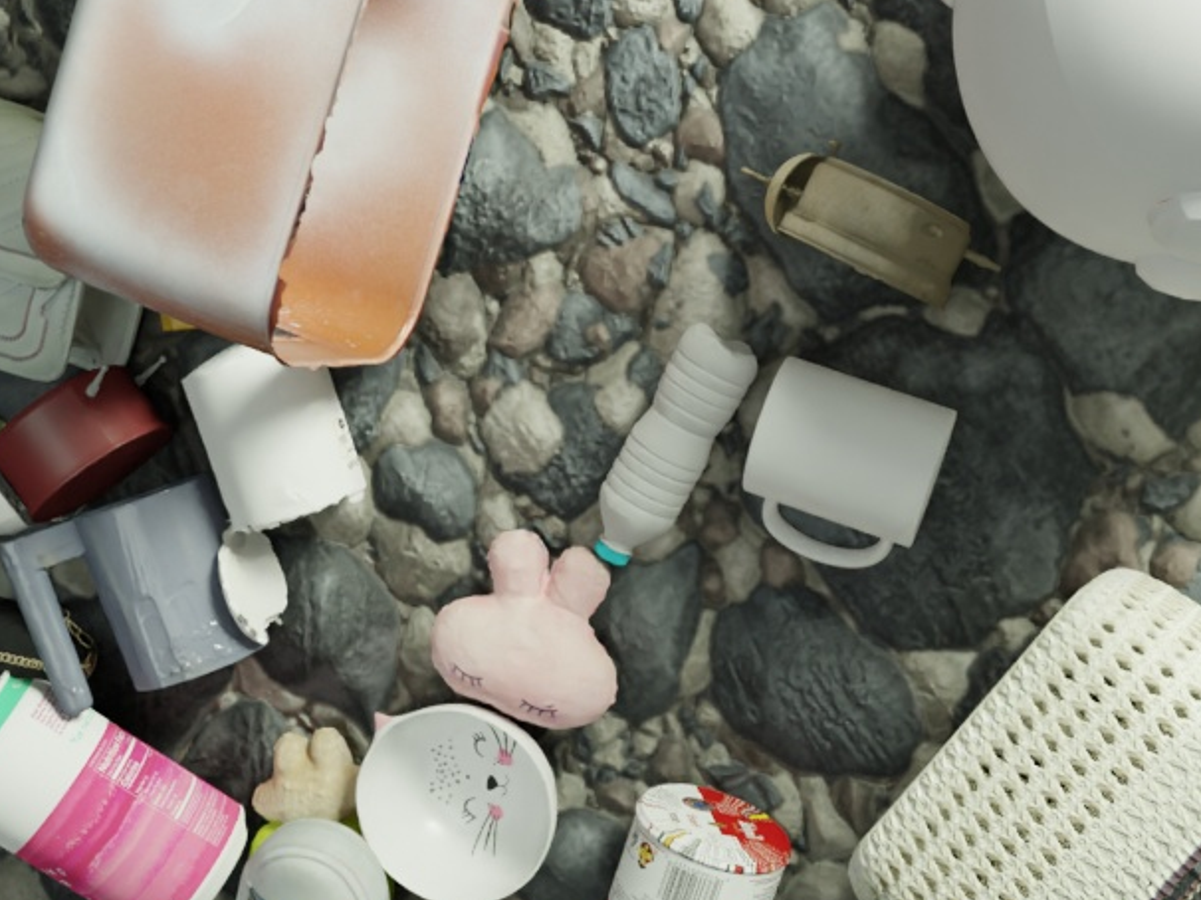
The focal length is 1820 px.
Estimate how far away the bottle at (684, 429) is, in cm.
97.0
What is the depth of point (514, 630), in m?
0.97
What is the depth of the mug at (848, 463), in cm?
94.4
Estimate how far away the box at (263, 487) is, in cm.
101.1
